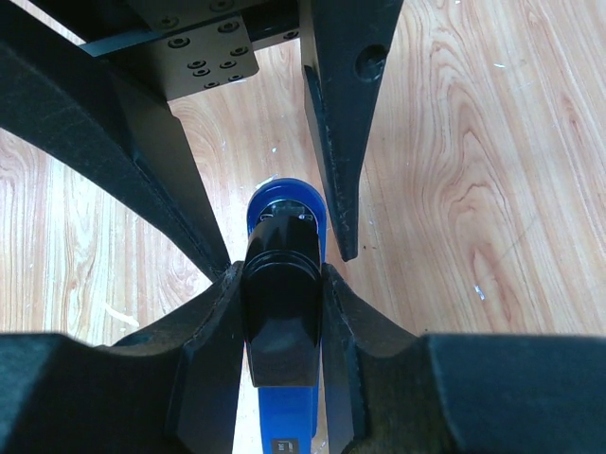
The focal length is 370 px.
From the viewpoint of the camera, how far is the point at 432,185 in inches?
9.89

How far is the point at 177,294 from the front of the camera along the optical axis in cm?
25.7

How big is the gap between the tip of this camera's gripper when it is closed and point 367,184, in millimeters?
130

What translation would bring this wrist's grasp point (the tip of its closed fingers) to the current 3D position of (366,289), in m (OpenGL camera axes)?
(0.050, -0.023, -0.091)

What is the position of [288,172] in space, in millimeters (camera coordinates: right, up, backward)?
(-9, 38, -268)

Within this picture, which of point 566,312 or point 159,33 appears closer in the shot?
point 159,33

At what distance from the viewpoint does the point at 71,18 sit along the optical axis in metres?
0.094

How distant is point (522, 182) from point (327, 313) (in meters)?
0.197

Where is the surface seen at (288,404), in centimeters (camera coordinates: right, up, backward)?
(-0.5, -7.7, -15.6)

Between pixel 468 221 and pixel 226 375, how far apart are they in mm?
195

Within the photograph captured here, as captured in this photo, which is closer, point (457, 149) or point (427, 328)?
point (427, 328)

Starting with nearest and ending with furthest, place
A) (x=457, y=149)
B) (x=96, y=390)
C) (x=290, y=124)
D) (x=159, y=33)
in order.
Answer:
(x=96, y=390), (x=159, y=33), (x=457, y=149), (x=290, y=124)

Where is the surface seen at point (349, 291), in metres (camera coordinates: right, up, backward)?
(0.015, -0.021, -0.112)

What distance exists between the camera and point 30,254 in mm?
281

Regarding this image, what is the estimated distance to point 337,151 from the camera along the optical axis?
0.349 feet

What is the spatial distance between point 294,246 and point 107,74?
7.1 cm

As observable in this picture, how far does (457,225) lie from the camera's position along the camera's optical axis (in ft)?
0.794

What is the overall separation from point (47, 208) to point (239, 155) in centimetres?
16.0

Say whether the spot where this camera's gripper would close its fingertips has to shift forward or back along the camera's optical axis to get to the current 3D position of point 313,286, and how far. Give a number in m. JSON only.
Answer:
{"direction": "back", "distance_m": 0.030}

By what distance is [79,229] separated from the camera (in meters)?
0.281

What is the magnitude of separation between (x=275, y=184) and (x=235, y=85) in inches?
6.48

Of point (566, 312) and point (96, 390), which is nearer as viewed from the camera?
point (96, 390)

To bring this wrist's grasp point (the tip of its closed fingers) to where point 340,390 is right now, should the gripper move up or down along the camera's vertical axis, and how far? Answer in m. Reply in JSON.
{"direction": "down", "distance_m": 0.019}

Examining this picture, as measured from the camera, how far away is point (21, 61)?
0.215ft

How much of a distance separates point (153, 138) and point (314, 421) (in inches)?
5.70

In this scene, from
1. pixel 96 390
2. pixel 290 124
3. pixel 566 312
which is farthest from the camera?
pixel 290 124

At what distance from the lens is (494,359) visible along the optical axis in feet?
0.106
